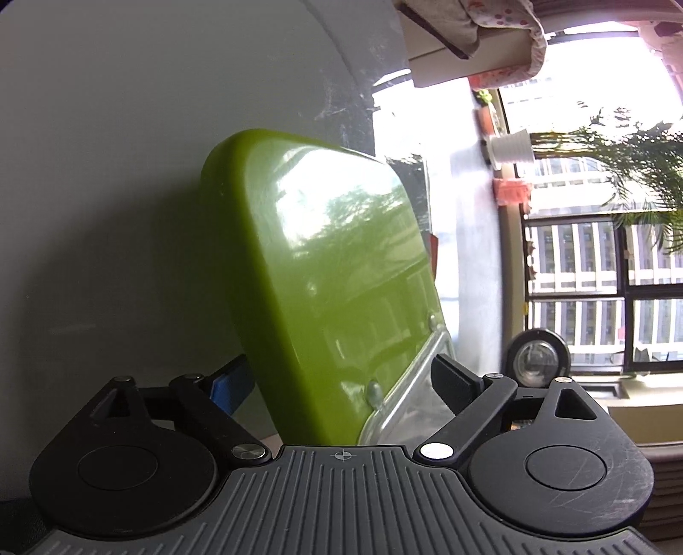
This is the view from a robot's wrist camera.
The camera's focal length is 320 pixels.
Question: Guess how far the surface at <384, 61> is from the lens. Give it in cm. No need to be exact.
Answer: 29 cm.

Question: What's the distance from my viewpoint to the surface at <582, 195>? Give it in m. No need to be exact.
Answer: 2.09 m.

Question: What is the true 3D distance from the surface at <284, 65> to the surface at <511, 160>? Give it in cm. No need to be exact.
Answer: 265 cm.

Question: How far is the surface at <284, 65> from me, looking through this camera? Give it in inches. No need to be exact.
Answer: 7 in.

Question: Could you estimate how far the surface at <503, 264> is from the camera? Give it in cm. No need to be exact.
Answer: 251 cm.

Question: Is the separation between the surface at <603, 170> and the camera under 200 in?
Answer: Yes.

